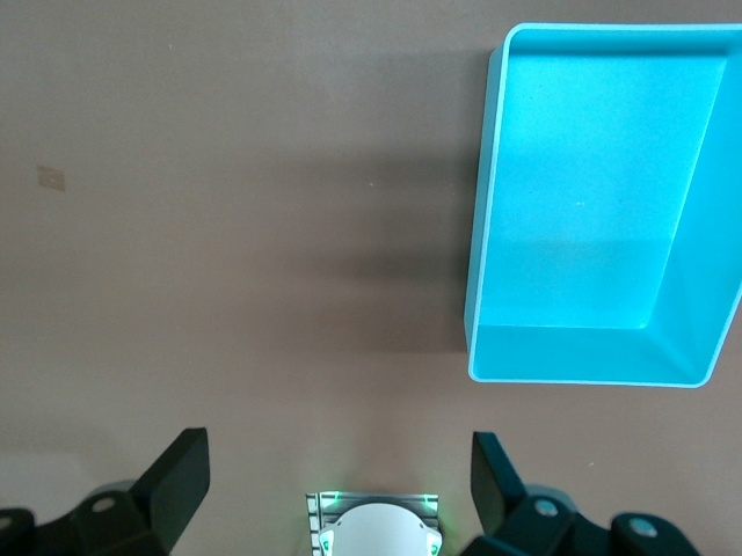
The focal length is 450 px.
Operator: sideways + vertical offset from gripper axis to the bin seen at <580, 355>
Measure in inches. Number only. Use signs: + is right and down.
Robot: (9.4, 2.3)
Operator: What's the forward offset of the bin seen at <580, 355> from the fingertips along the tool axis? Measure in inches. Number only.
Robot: 12.4
